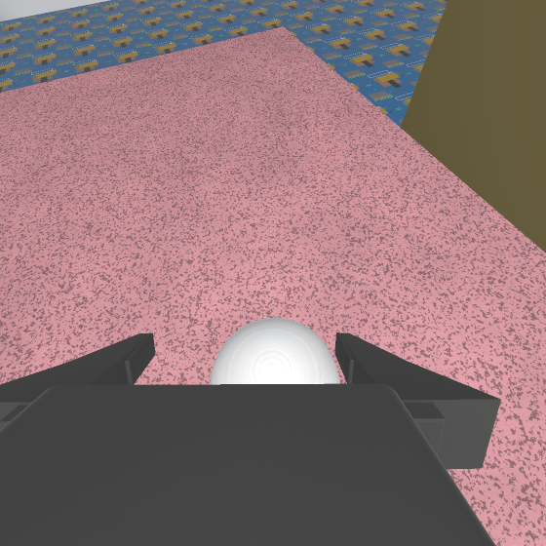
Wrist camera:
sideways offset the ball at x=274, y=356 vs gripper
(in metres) right: 0.012 metres
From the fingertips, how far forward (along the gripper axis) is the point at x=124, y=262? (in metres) 0.085 metres
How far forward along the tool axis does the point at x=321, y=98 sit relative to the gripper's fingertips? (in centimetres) 22.2 centimetres
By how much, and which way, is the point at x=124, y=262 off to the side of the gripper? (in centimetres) left: 9.3 centimetres
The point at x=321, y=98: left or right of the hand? right
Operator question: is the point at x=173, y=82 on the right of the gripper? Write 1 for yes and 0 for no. 0
